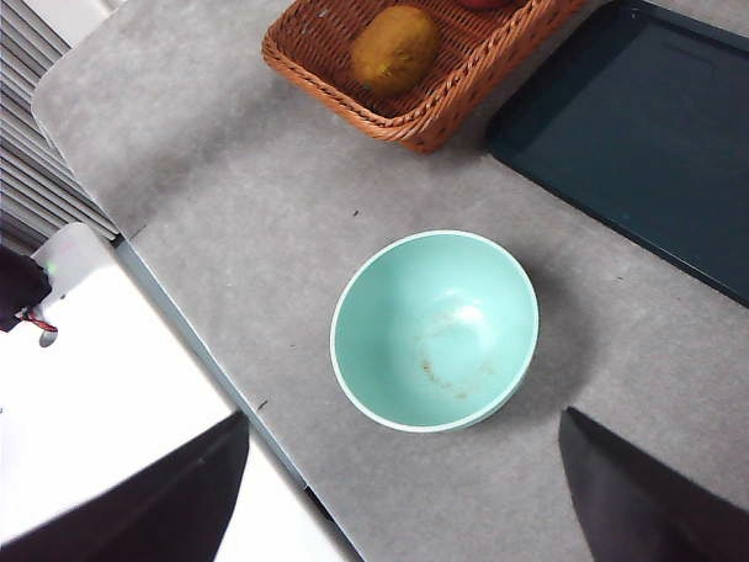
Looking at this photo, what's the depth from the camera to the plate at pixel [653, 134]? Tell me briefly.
It's about 36.9cm away.

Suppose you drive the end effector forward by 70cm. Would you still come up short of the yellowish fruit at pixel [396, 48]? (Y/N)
N

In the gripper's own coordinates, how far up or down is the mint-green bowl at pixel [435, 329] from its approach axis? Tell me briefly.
Shift 8.1cm down.

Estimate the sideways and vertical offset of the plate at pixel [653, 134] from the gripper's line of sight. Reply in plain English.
16.5cm right and 3.7cm up to line up with the plate at pixel [653, 134].

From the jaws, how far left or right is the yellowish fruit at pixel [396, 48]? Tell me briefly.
0.6cm left or so.

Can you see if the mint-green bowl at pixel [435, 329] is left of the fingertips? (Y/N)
N

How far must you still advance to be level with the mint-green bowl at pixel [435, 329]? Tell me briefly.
22.5cm along the approach axis.

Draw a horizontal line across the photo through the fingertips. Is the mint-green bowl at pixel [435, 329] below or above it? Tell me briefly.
In the photo, the mint-green bowl at pixel [435, 329] is above the fingertips.

